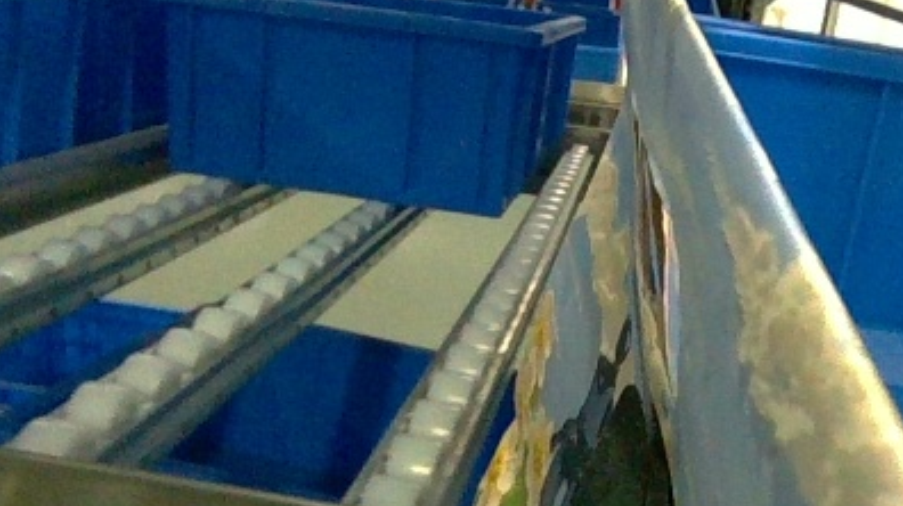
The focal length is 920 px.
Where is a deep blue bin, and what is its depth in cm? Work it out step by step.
Pixel: (432, 140)
Edges: (171, 87), (532, 117)
Apparent size = √((532 − 171)² + (117 − 87)²) = 362 px
True size ≈ 32.0 cm
Depth = focal length × true size / apparent size = 920 × 32.0 / 362 = 81.3 cm
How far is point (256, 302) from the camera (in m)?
0.57
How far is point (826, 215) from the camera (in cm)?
53.6
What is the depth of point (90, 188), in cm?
77.0
